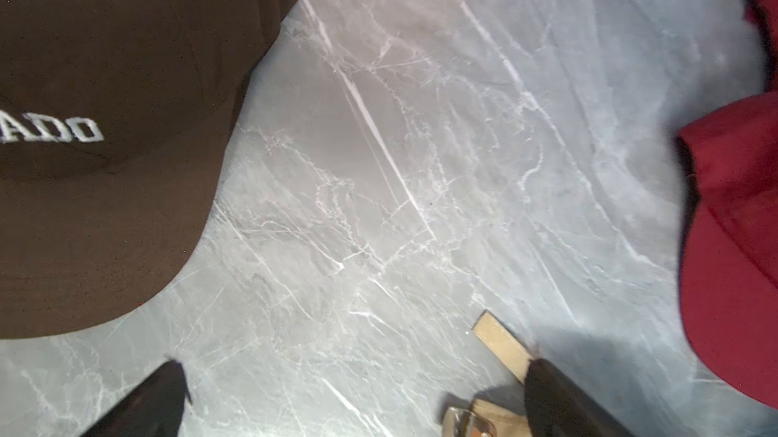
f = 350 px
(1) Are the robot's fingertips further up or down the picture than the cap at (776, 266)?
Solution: down
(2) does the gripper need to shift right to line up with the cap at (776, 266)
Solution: yep
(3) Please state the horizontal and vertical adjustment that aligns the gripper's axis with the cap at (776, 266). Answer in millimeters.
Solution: right 313 millimeters, down 84 millimeters
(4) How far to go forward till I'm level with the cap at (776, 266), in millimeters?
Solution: ~145 millimeters
